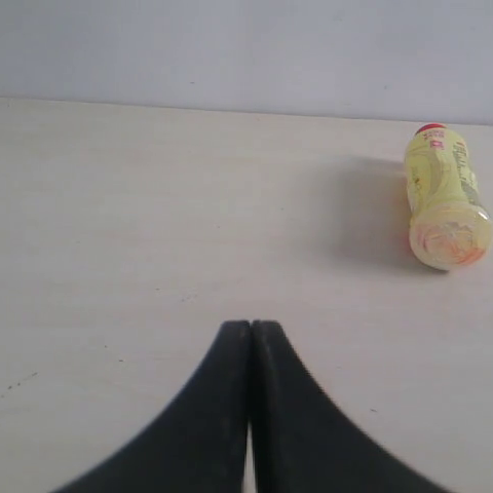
**Do we move right or left to line up with the bottle near column 445, row 196?
A) right
B) left**
A

**Would a 20 inches advance of the TCP along its approach vector fall short of the bottle near column 445, row 196?
A) No
B) Yes**
A

